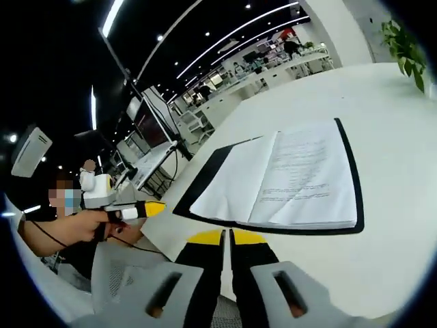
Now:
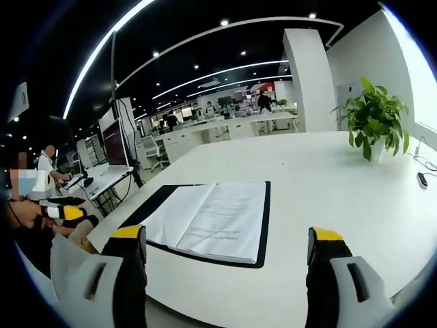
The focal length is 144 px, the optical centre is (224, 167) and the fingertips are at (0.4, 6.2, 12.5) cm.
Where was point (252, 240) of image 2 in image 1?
[347, 193]
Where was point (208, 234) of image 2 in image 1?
[288, 195]
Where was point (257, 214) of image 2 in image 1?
[341, 157]
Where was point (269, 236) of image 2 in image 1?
[362, 185]
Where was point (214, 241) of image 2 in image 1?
[299, 203]
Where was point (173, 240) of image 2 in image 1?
[243, 212]
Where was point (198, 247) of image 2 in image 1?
[279, 216]
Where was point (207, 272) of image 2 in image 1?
[299, 248]
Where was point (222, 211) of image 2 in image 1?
[298, 161]
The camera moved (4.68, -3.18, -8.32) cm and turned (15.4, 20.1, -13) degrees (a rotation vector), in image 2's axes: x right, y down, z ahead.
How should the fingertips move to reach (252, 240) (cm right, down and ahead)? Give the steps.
Match in image 1: (347, 193)
Lens distortion: too large to triangulate
Estimated depth ≈ 26.8 cm
Right of the camera ≈ 5.8 cm
Down from the camera ≈ 15.2 cm
Offset = (right, down, depth) − fingertips = (5.8, 15.2, 26.8) − (0.4, 6.2, 12.5) = (5.4, 9.0, 14.3) cm
Would the fingertips close on that exact spot? no
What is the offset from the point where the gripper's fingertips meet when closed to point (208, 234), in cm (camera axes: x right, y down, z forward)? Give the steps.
Match in image 1: (288, 195)
Lens distortion: too large to triangulate
Estimated depth ≈ 31.1 cm
Right of the camera ≈ -3.7 cm
Down from the camera ≈ 15.8 cm
Offset = (right, down, depth) − fingertips = (-3.7, 15.8, 31.1) − (0.4, 6.2, 12.5) = (-4.1, 9.6, 18.6) cm
Would the fingertips close on that exact spot? no
